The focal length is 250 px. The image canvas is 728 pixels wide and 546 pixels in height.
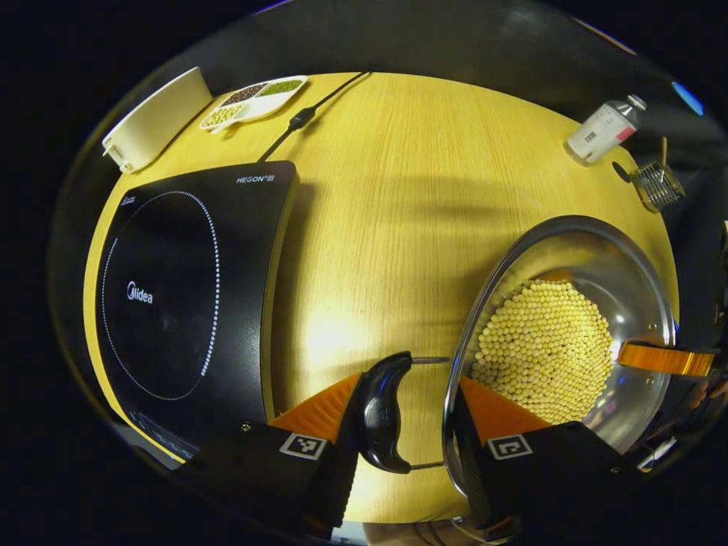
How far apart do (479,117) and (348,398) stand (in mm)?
366

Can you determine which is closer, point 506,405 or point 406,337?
point 506,405

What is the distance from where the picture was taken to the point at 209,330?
0.134 meters

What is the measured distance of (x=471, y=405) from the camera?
9.0 cm

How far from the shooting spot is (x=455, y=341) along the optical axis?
0.168m

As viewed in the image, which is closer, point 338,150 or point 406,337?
point 406,337

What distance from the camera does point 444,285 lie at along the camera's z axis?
7.07 inches

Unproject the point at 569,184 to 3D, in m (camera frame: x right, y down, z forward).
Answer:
(0.247, -0.132, 0.200)

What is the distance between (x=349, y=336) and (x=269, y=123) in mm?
296

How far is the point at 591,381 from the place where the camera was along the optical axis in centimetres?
13.1

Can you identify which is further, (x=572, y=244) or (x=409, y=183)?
(x=409, y=183)

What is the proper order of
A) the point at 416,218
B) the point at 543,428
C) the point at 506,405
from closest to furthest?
the point at 543,428 → the point at 506,405 → the point at 416,218

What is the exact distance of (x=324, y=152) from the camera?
218mm

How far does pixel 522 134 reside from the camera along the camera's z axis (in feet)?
0.732

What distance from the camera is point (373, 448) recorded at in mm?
89

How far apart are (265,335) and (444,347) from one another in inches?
5.00

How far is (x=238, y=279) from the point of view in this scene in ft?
0.458

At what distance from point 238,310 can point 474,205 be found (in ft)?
0.688

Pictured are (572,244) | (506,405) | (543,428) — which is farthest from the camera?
(572,244)

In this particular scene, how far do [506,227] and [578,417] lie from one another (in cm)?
23.1

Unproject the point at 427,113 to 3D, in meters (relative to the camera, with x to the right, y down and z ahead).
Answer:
(0.066, -0.226, 0.232)

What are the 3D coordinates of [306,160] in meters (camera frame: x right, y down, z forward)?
(-0.063, -0.127, 0.217)

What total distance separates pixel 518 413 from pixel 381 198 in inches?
7.88
